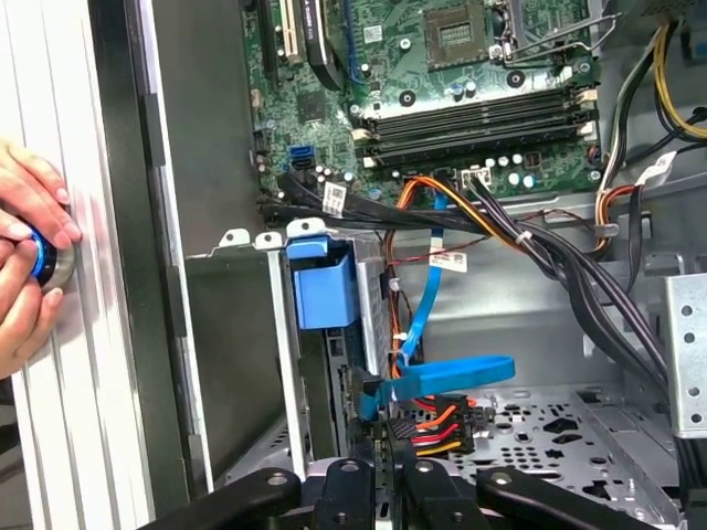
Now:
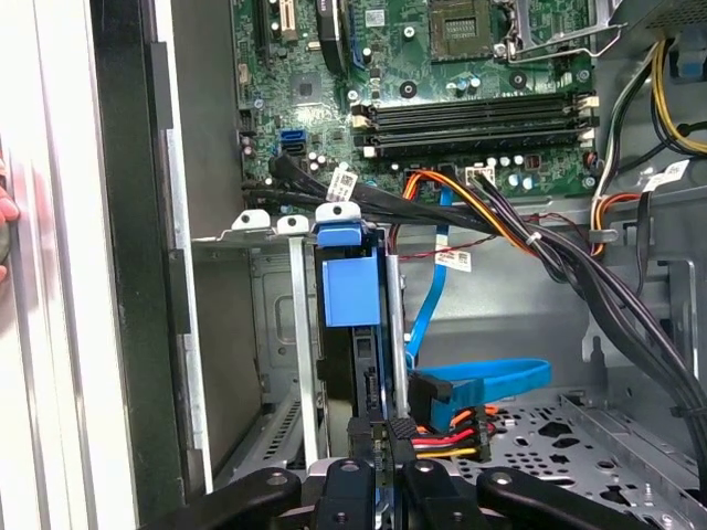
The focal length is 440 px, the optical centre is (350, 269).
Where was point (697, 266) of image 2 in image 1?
[687, 260]
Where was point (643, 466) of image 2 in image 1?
[632, 463]
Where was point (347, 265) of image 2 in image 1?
[315, 274]
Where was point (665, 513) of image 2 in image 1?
[639, 508]
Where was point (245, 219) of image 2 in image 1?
[229, 237]
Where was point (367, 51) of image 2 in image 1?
[365, 66]
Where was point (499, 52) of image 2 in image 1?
[495, 53]
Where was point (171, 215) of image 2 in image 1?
[167, 237]
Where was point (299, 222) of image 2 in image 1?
[274, 238]
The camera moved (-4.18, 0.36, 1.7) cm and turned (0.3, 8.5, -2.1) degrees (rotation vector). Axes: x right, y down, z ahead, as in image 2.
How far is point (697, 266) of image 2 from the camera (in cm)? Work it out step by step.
Same point in image 1: (687, 260)
Lens distortion: small
Without the rotation = (687, 260) rotated by (-0.3, -8.5, 2.1) degrees = (593, 273)
Parallax in x = 593 − 697 = -104 px
Pixels from centre = 593 − 350 = 243 px
Depth = (focal length × move right − pixels from centre × move ahead) ÷ parallax = (440 × (-4.18) − 243 × 1.7) ÷ (-104) = (-1839.2 − 413.1) ÷ (-104) = -2252.3 ÷ (-104) = 21.7 cm
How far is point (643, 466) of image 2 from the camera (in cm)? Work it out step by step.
Same point in image 1: (632, 463)
Lens distortion: small
Without the rotation = (632, 463) rotated by (-0.3, -8.5, 2.1) degrees = (541, 459)
Parallax in x = 541 − 643 = -102 px
Pixels from centre = 541 − 350 = 191 px
Depth = (focal length × move right − pixels from centre × move ahead) ÷ parallax = (440 × (-4.18) − 191 × 1.7) ÷ (-102) = (-1839.2 − 324.7) ÷ (-102) = -2163.9 ÷ (-102) = 21.2 cm
